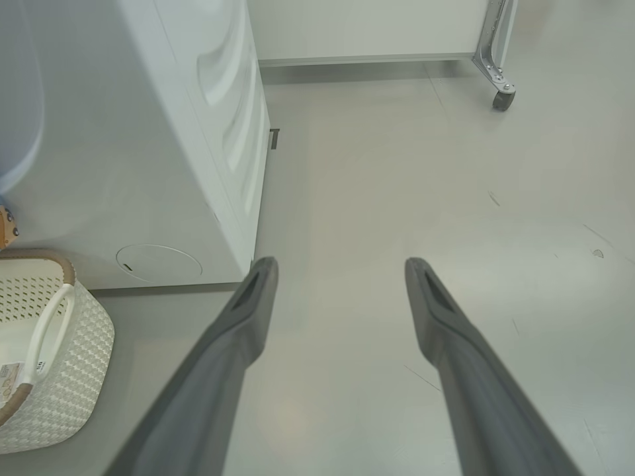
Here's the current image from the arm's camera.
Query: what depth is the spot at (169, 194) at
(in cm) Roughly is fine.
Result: 35cm
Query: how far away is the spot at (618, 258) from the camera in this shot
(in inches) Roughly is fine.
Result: 20in
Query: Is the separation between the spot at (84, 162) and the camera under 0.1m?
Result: no
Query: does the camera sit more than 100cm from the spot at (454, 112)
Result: no
